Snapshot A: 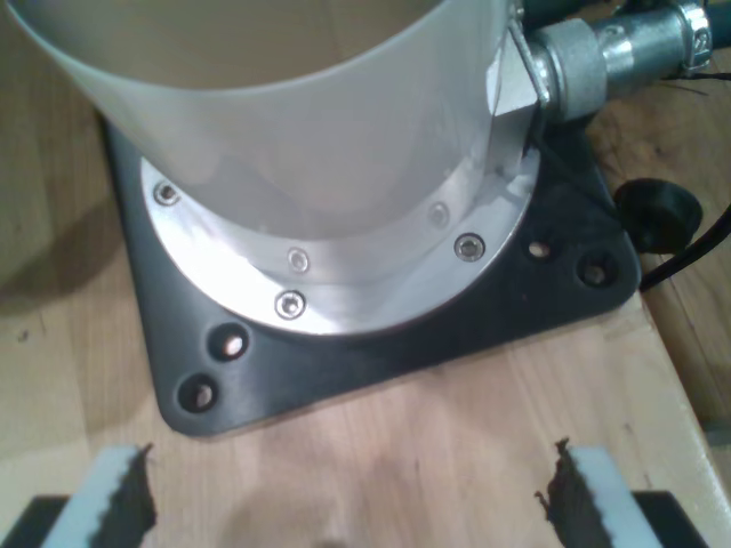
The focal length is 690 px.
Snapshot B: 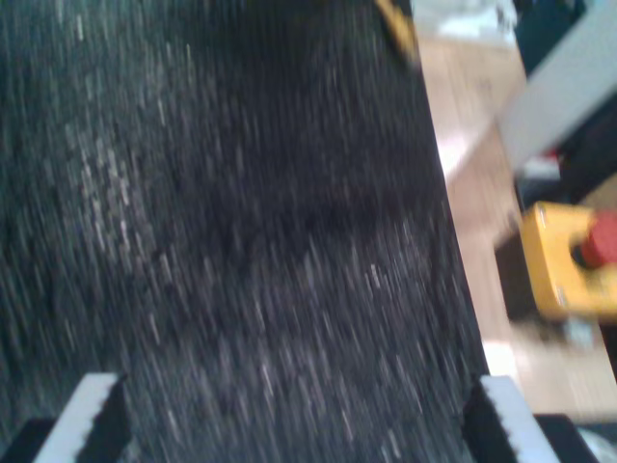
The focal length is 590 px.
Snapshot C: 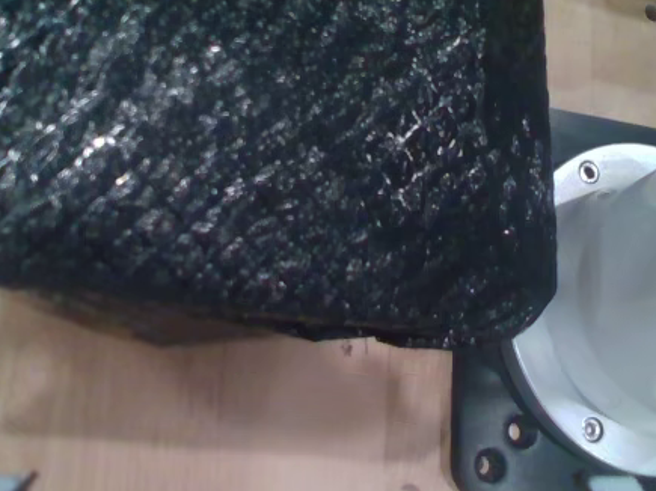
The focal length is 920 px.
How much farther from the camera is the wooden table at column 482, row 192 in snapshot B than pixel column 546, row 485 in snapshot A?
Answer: 29.9 cm
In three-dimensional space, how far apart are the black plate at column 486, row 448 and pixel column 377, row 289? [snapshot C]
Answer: ~12.8 cm
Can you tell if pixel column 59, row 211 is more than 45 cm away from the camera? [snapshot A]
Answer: no
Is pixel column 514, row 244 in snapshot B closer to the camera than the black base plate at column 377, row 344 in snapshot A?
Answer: no
